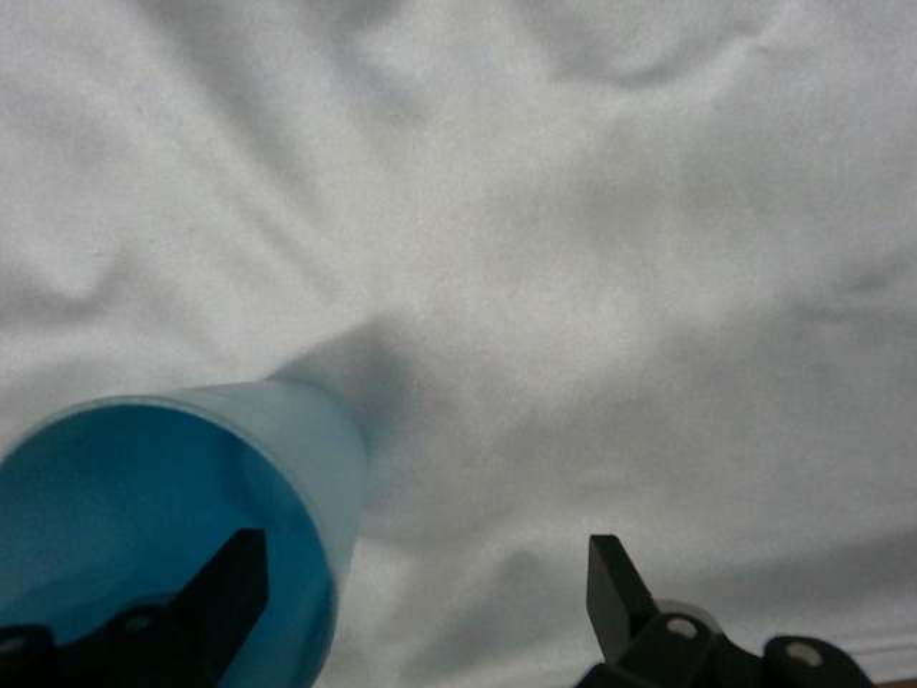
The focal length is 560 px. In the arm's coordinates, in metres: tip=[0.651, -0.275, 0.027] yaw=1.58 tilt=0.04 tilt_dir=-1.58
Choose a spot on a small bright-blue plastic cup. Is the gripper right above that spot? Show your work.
Small bright-blue plastic cup: at (125, 490)
Spot straight below the gripper: (435, 527)
Offset right in the picture ≈ -0.082 m
Offset up in the picture ≈ 0.026 m
Picture right, in the arm's axes = (cos(yaw), sin(yaw)) = (cos(1.58), sin(1.58)) = (-0.009, 1.000)
Picture up, in the arm's axes = (-sin(yaw), cos(yaw)) = (-1.000, -0.009)
Move = offset right · picture right + offset up · picture up = -0.082 · (-0.009, 1.000) + 0.026 · (-1.000, -0.009) = (-0.025, -0.082) m
Goal = tip + move = (0.651, -0.275) + (-0.025, -0.082) = (0.626, -0.357) m
Length of the move = √((-0.025)² + (-0.082)²) = 0.086 m
Lined up (within 0.02 m)? 0.086 ≥ 0.02, so no
